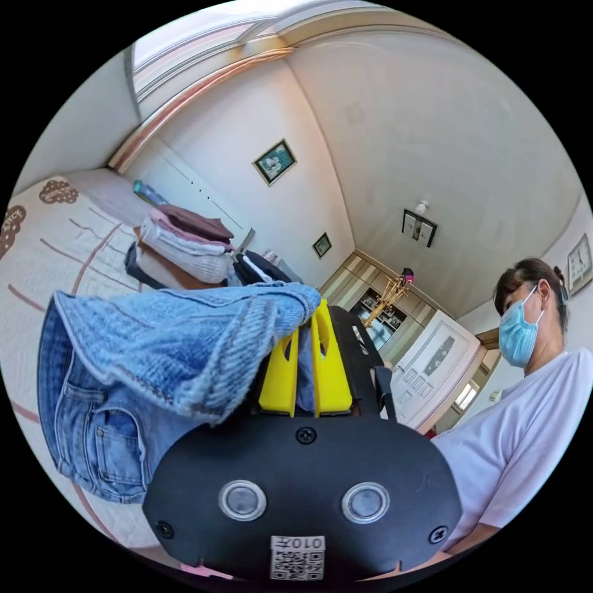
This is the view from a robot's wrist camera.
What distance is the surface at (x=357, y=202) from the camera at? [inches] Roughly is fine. 144 in
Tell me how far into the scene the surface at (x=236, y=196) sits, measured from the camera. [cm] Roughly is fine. 244 cm
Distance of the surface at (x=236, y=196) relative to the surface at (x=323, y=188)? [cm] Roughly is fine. 203 cm
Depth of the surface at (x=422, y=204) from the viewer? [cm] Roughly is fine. 219 cm
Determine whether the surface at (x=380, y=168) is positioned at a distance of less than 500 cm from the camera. yes
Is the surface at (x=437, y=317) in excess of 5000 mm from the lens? no
